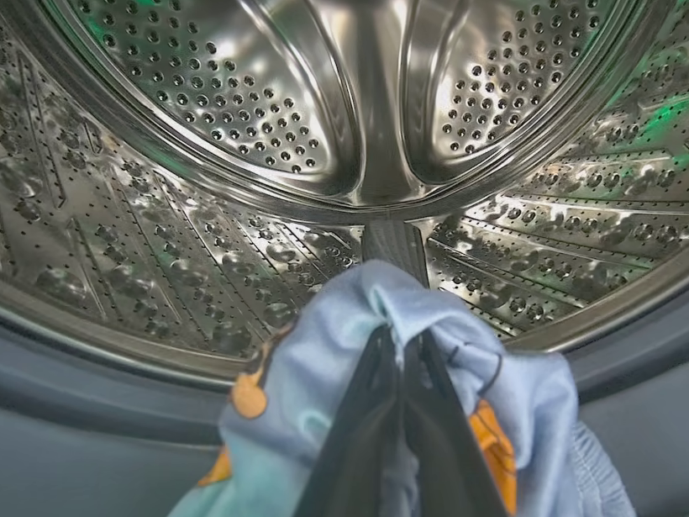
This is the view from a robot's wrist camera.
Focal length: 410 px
larger camera distance the surface at <605, 137> or the surface at <492, 128>: the surface at <492, 128>
depth of the surface at <517, 105>: 36.2cm
the surface at <628, 220> distance from viewpoint: 26.4cm
the surface at <605, 137> → the surface at <91, 370> length: 37.0cm
depth reading for the surface at <91, 370>: 17.0cm
the surface at <122, 505> observed depth: 14.0cm
the surface at <648, 187> camera depth: 26.3cm
